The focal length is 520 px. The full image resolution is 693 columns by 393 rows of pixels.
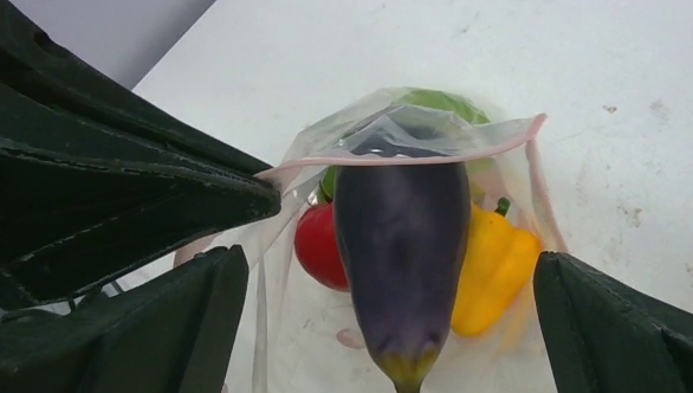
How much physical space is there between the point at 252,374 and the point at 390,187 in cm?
26.1

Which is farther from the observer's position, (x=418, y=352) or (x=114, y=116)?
(x=418, y=352)

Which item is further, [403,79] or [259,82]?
[259,82]

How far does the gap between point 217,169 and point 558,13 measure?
41.8cm

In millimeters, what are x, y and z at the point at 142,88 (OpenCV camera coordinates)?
(-236, -127, 624)

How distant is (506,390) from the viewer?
372 mm

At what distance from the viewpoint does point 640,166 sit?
394mm

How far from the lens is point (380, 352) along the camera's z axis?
0.26 metres

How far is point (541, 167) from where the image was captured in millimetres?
422

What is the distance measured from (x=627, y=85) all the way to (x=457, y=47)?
0.16 meters

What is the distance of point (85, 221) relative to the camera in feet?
0.51

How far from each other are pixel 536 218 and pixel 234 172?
30.7cm

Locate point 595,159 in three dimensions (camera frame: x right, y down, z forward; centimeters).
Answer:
(20.8, -3.1, 40.9)

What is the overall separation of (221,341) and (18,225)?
0.07m

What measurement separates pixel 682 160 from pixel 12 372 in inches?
17.56

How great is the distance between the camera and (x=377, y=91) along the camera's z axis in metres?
0.50

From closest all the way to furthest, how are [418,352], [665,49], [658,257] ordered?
1. [418,352]
2. [658,257]
3. [665,49]

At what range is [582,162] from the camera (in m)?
0.41

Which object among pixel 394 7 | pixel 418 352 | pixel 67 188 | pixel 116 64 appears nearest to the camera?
pixel 67 188

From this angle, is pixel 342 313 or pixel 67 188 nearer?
pixel 67 188

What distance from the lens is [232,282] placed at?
141 mm

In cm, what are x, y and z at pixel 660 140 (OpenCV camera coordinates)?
(25.7, -4.6, 39.4)

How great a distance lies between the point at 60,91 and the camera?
14.2cm
